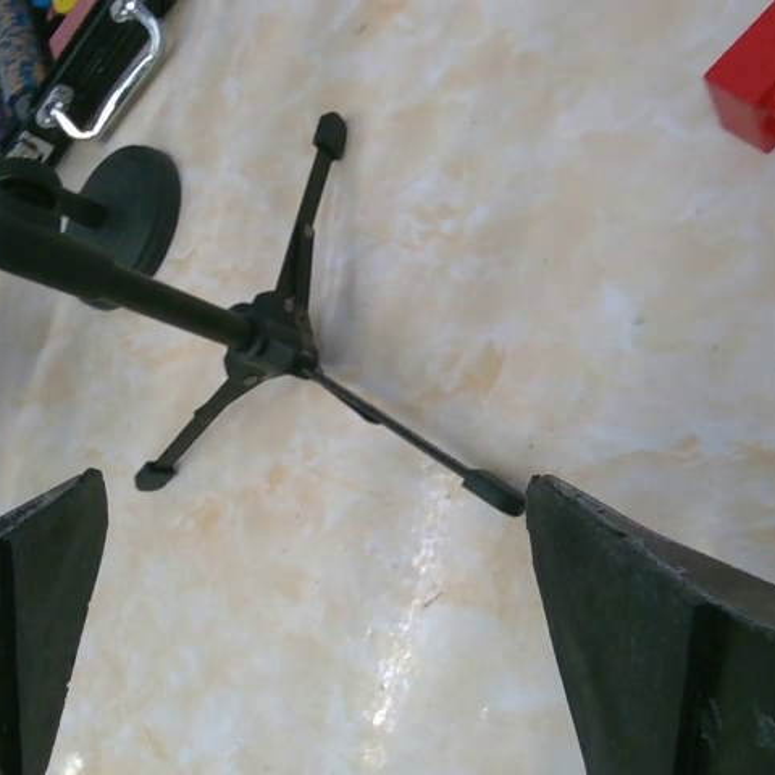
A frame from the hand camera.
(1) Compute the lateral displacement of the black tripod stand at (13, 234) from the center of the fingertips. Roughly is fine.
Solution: Left by 9cm
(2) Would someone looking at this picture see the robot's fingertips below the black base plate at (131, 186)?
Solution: Yes
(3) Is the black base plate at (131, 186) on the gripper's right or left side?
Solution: Left
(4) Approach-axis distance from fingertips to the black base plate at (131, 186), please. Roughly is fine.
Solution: 30cm
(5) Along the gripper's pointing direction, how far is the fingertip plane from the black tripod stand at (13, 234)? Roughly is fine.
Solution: 9cm
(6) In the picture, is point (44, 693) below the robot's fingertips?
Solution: Yes
